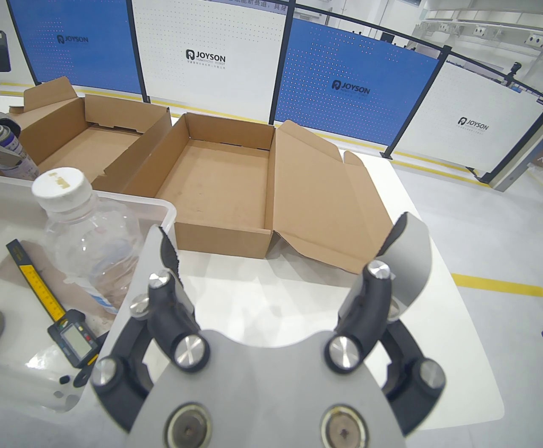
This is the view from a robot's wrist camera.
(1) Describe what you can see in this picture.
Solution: Your open gripper is over a white table that holds open brown boxes and a clear bin with a bottle and a yellow and black measuring tool in it, with blue and white JOYSON panels behind.
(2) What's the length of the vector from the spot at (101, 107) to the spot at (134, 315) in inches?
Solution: 23.0 inches.
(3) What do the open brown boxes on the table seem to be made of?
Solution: Cardboard.
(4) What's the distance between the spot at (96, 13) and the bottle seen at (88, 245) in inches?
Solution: 117.3 inches.
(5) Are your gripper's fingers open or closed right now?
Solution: The gripper is open, with a wide gap between its fingers.
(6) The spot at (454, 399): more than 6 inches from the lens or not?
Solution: Yes.
